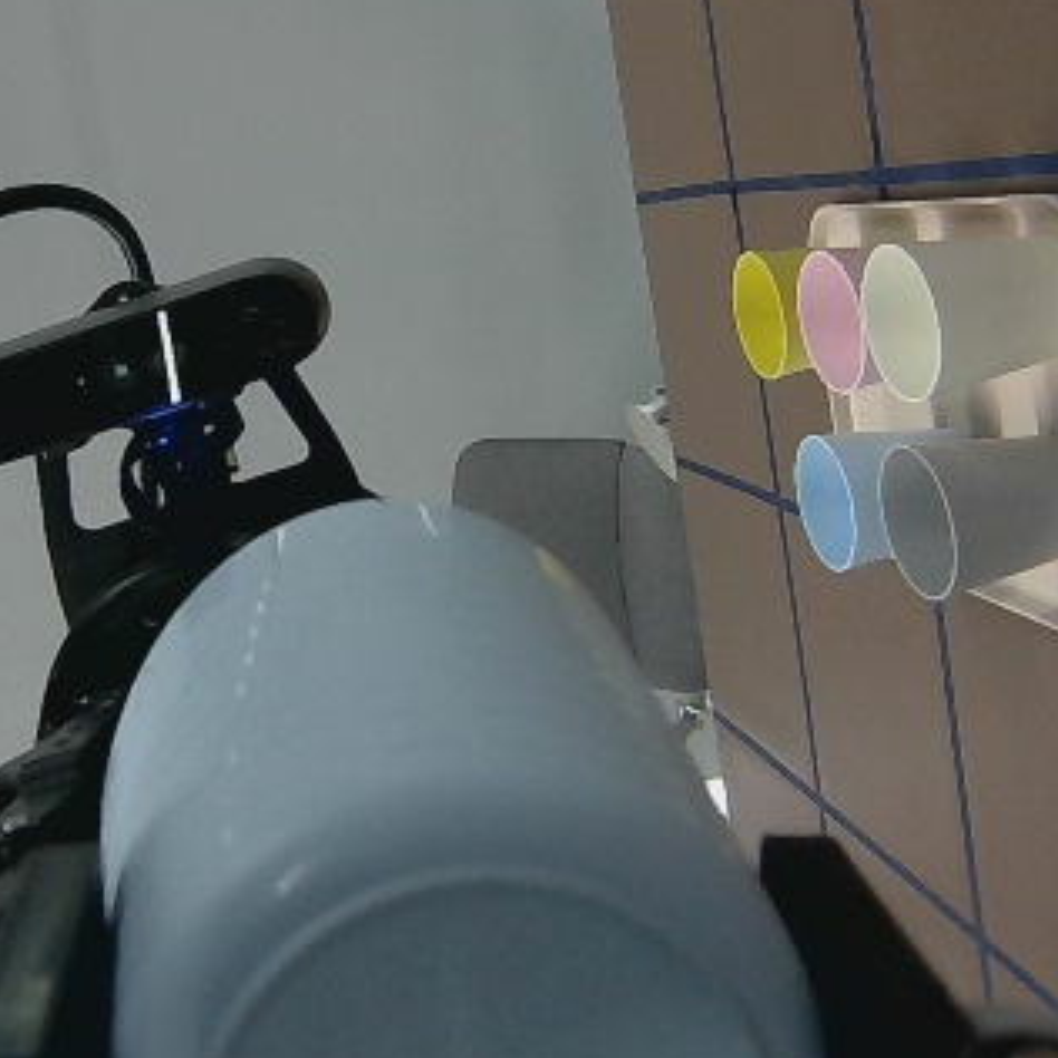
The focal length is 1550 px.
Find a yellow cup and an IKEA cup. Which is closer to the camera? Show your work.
Yellow cup: at (768, 323), depth ≈ 92.1 cm
IKEA cup: at (975, 507), depth ≈ 72.1 cm
Comparison: 72.1 < 92.1
Answer: IKEA cup
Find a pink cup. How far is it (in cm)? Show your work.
Position in the image: (828, 289)
Edges: (829, 248), (841, 391)
Size in pixels = √((841 - 829)² + (391 - 248)²) = 144 px
Real size ≈ 7.8 cm
Depth = focal length · real size / size in pixels = 1550 · 7.8 / 144 = 84.0 cm
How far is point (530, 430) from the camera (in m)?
1.98
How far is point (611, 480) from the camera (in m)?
1.97
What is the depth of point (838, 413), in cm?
101.0
